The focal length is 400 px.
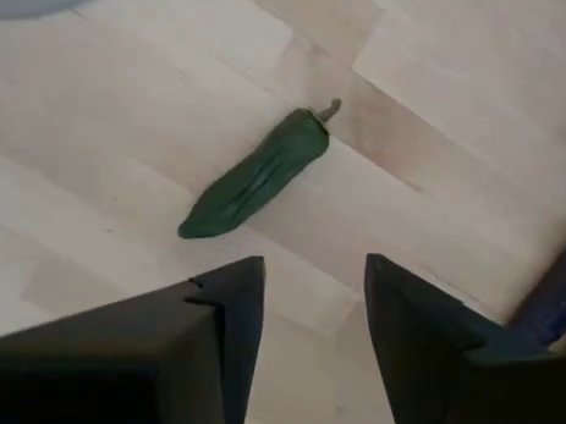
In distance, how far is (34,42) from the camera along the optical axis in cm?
26.7

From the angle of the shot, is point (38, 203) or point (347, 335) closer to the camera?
point (38, 203)

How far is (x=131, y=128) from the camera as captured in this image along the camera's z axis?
28.3cm

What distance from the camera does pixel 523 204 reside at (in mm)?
315

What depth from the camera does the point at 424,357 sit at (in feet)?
0.236

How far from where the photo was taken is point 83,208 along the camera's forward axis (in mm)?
292

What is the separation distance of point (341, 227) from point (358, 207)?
21 millimetres

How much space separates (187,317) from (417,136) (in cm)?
27.5

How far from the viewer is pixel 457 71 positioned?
0.292 metres

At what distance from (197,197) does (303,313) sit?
125mm

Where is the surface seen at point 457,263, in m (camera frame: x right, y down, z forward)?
(0.140, 0.041, 0.321)

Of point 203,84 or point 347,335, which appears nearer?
point 203,84

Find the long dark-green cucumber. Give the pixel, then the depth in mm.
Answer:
(254, 174), 275 mm

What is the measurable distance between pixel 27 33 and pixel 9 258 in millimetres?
166

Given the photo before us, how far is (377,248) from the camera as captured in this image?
1.028ft

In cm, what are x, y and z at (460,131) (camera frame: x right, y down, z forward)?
(13.3, -6.1, 30.0)

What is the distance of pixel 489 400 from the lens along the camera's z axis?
5.4 cm
